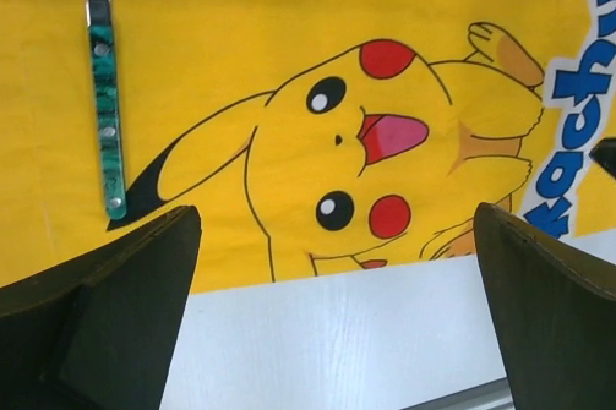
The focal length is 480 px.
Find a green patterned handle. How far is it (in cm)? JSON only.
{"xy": [101, 36], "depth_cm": 25.4}
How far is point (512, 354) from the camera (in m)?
0.117
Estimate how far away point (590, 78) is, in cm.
37.7
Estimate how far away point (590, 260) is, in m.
0.097
